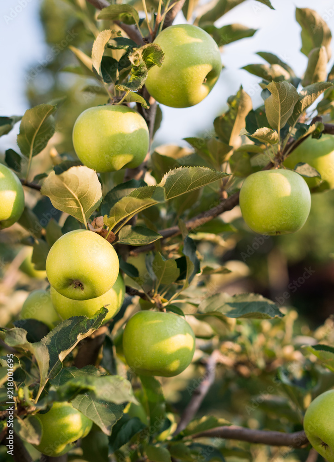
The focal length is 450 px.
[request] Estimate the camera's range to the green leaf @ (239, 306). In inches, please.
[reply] Around 16.2 in.
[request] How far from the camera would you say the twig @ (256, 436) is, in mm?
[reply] Around 452 mm.
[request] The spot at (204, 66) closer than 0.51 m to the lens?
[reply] Yes.
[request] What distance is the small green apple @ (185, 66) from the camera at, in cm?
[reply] Around 37.6 cm.
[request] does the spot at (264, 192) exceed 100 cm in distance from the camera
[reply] No.
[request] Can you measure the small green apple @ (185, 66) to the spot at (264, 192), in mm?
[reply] Around 127 mm.
